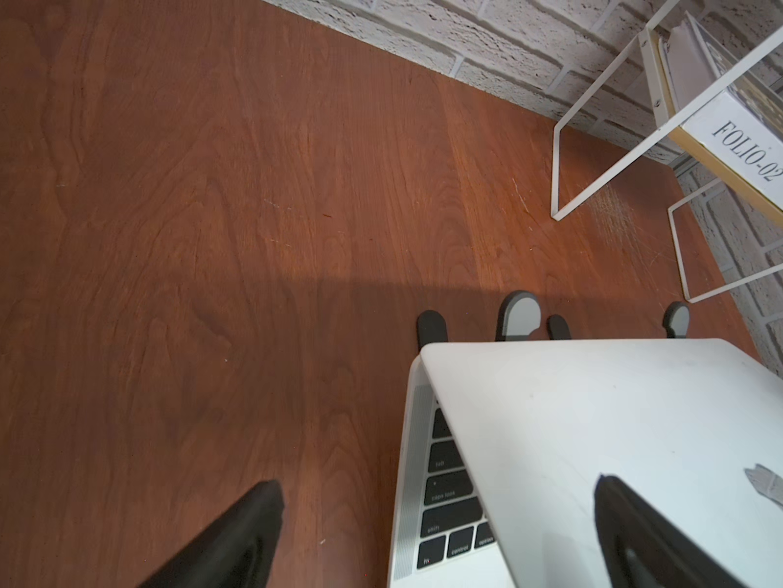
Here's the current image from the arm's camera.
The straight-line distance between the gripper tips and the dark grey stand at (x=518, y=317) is 0.12m.
